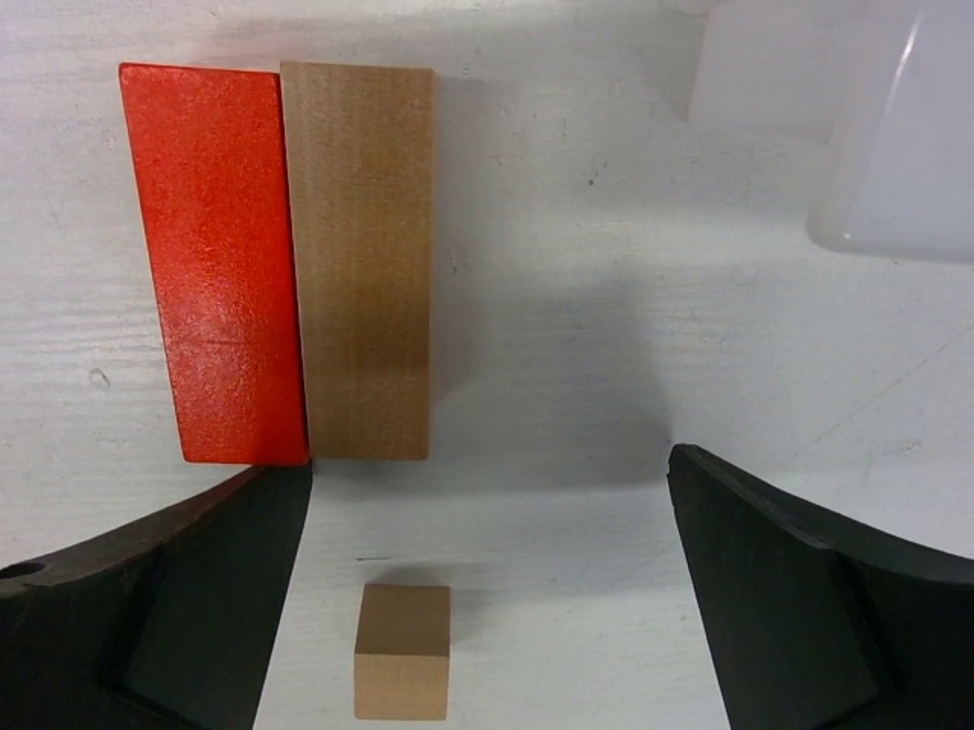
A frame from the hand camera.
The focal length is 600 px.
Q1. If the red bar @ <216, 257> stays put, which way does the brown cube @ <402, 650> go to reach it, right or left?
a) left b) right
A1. a) left

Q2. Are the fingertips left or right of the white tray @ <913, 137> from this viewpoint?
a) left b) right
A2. a) left

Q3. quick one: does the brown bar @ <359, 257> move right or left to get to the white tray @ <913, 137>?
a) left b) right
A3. b) right

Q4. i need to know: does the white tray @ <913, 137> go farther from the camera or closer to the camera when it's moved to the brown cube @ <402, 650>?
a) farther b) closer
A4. a) farther

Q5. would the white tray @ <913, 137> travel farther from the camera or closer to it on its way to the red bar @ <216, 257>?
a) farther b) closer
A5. a) farther

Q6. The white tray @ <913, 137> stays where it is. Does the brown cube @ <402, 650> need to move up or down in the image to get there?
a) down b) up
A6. b) up

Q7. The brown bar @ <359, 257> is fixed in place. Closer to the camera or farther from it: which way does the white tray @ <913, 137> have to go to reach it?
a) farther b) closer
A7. a) farther

